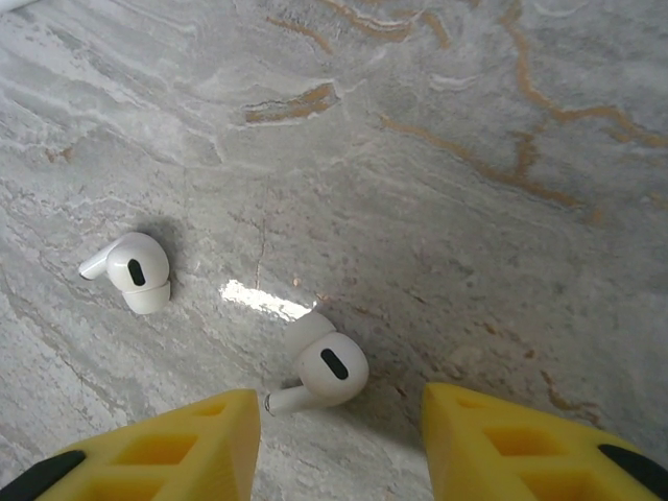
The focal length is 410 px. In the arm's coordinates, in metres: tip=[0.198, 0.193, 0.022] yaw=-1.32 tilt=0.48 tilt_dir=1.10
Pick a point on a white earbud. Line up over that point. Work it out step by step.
White earbud: at (136, 263)
Going straight down, the gripper lands at: (340, 404)
Gap right in the picture ≈ -0.053 m
Gap up in the picture ≈ 0.031 m
Picture right, in the arm's axes = (cos(yaw), sin(yaw)) = (cos(-1.32), sin(-1.32)) = (0.248, -0.969)
Picture up, in the arm's axes = (-sin(yaw), cos(yaw)) = (0.969, 0.248)
Move = gap right × picture right + gap up × picture up = -0.053 × (0.248, -0.969) + 0.031 × (0.969, 0.248) = (0.017, 0.059) m
Target = tip + move = (0.198, 0.193) + (0.017, 0.059) = (0.215, 0.252) m
Length of the move = √(0.017² + 0.059²) = 0.061 m
Lined up before the move (within 0.02 m)? 0.061 ≥ 0.02, so no
